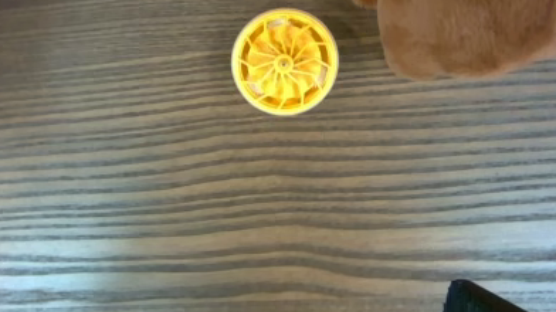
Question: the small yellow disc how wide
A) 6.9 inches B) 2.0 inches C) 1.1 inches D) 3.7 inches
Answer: B

